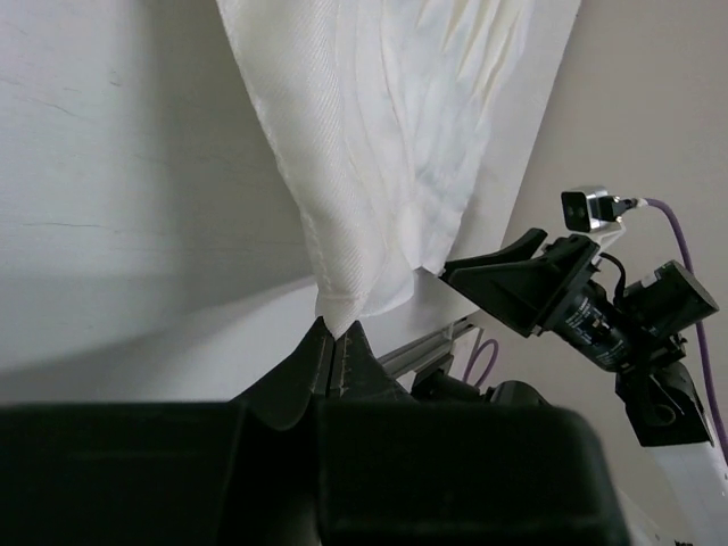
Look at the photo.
Prompt: How far is point (598, 147) from where the picture was taken? [m] Format: JSON
Response: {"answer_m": 0.675}

Prompt: closest to cam between point (556, 176) and point (204, 263)? Format: JSON
Response: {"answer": "point (204, 263)"}

Prompt: I want to know how far point (118, 455) is from the camera. [m] Format: JSON
Response: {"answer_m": 0.032}

Prompt: Which is farther out, point (120, 474) or point (661, 91)? Format: JSON
Response: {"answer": "point (661, 91)"}

Prompt: Can you tell how far point (577, 121) is from the camera? [m] Format: JSON
Response: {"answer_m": 0.689}

Prompt: Roughly how far is point (598, 147) from point (120, 474) in the actual scene? [m] Format: JSON
Response: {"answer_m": 0.781}

